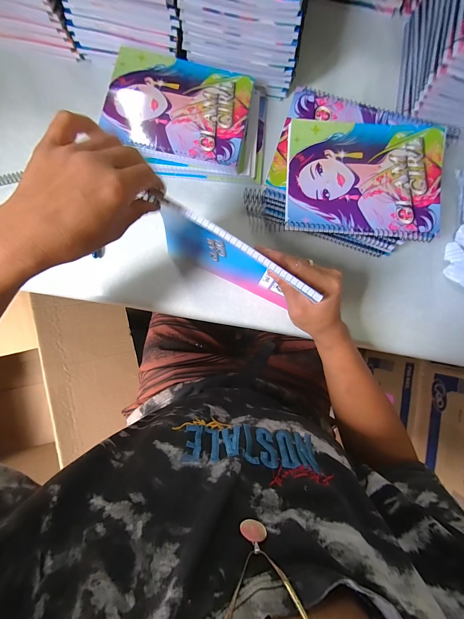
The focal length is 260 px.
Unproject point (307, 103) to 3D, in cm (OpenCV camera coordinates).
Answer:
(10.2, -27.6, 34.7)

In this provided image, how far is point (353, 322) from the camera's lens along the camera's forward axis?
38.9 centimetres

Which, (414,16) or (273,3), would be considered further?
(414,16)

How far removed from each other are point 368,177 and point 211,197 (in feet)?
0.711

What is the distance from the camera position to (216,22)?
0.330 meters

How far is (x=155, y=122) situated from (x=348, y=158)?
26.6 centimetres

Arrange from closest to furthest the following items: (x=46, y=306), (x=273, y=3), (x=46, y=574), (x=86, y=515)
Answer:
(x=46, y=574), (x=86, y=515), (x=273, y=3), (x=46, y=306)

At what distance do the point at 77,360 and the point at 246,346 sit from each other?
1.147 ft

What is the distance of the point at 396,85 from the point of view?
1.381ft

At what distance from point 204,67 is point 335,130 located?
0.713 ft

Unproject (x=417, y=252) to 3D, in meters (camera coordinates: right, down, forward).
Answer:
(0.287, -0.089, 0.401)

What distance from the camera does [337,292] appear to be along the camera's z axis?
0.258 meters

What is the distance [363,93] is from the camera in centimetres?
41.5

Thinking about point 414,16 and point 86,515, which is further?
point 414,16

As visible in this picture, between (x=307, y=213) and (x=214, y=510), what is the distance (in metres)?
0.315

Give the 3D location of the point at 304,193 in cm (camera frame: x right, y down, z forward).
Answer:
(9.2, -14.7, 32.9)

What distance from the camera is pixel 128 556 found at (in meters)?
0.147

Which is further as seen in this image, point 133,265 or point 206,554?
point 133,265

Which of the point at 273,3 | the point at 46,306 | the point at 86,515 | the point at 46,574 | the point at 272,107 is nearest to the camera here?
the point at 46,574

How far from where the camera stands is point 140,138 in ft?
1.167

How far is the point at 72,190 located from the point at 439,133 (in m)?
0.429

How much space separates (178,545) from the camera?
0.156 meters

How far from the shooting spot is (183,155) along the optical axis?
35.9 cm
